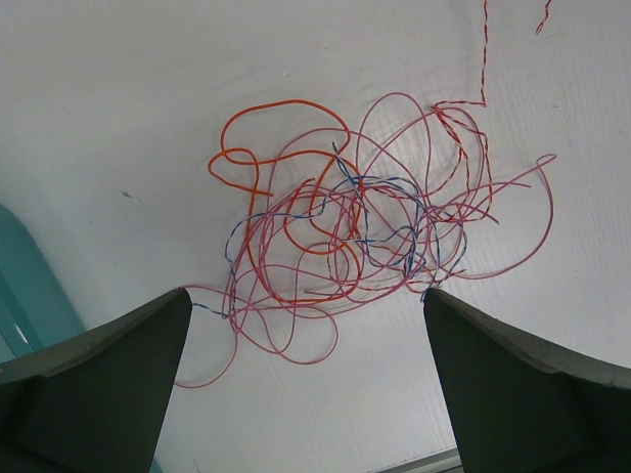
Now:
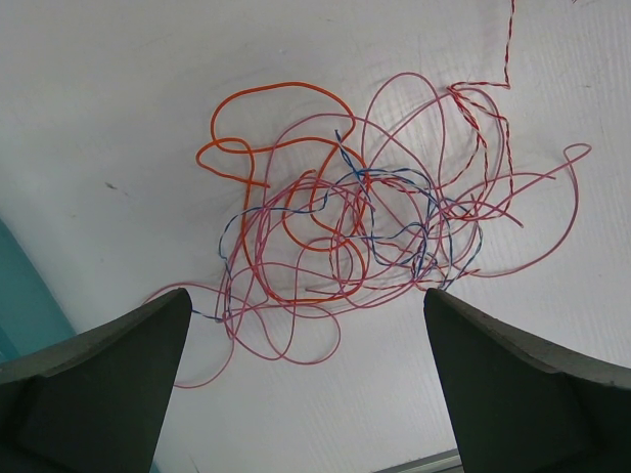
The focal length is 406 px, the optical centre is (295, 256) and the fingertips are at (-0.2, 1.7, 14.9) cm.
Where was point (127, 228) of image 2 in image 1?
[140, 234]
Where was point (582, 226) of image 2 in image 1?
[558, 231]
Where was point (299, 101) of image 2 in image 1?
[299, 118]
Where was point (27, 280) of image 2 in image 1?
[46, 281]
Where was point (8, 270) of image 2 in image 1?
[30, 272]
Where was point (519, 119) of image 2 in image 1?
[496, 134]
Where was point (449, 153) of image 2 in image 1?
[435, 165]
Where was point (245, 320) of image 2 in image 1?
[248, 321]
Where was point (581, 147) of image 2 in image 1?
[552, 160]
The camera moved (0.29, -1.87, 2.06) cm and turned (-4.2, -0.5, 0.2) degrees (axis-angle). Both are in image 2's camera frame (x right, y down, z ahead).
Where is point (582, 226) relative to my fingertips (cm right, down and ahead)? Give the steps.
In image 1: (558, 231)
Lens distortion: small
Corrected for the turn = (558, 231) rotated by (4.2, 0.5, -0.2) degrees = (565, 200)
Shift in y = 200 - 226 = -26 px
Pixels from centre = 200 - 256 = -56 px
Depth = (focal length * move down - pixels from centre * move ahead) / shift = (406 * (-1.87) - (-56) * 2.06) / (-26) = (-759.22 - (-115.36)) / (-26) = -643.86 / (-26) = 24.8 cm
Right of the camera: about 18.3 cm
Down from the camera: about -1.9 cm
Offset = (right, down, depth) - fingertips = (18.3, -1.9, 24.8) - (-0.2, 1.7, 14.9) = (18.5, -3.6, 9.9) cm
If I closed now, would that point be between the fingertips? no
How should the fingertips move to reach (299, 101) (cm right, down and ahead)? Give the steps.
In image 1: (299, 118)
Lens distortion: small
Corrected for the turn = (299, 118) rotated by (4.2, 0.5, -0.2) degrees = (302, 84)
Shift in y = 84 - 101 = -17 px
Pixels from centre = 84 - 256 = -172 px
Depth = (focal length * move down - pixels from centre * move ahead) / shift = (406 * (-1.87) - (-172) * 2.06) / (-17) = (-759.22 - (-354.32)) / (-17) = -404.9 / (-17) = 23.8 cm
Right of the camera = (x - centre x) * depth / focal length = (299 - 295) * 23.8 / 406 = 0.2 cm
Down from the camera = (y - centre y) * depth / focal length = (101 - 256) * 23.8 / 406 = -9.1 cm
Offset = (right, down, depth) - fingertips = (0.2, -9.1, 23.8) - (-0.2, 1.7, 14.9) = (0.4, -10.8, 8.9) cm
If I closed now, would that point be between the fingertips? no
